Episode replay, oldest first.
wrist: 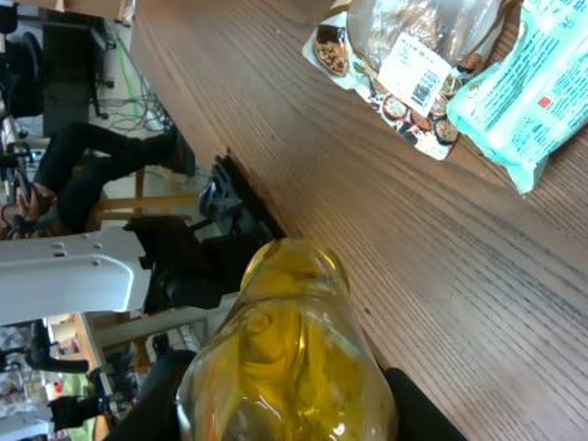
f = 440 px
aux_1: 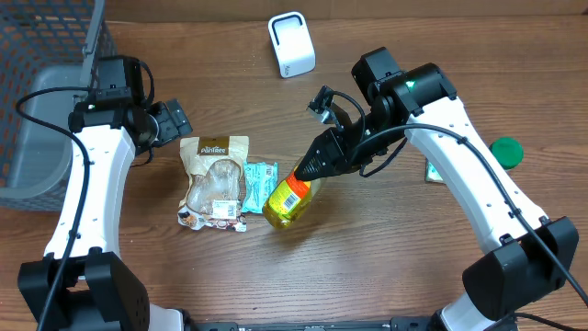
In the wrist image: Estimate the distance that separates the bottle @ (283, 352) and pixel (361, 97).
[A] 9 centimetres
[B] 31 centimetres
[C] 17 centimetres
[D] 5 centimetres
[B]
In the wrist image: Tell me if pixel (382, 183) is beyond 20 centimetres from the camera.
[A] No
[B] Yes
[B]
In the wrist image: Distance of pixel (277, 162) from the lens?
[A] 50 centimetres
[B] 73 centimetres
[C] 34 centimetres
[A]
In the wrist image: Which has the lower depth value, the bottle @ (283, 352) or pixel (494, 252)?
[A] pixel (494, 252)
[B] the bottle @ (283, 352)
[B]
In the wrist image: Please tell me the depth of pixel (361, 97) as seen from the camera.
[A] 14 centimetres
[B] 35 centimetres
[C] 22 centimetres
[B]
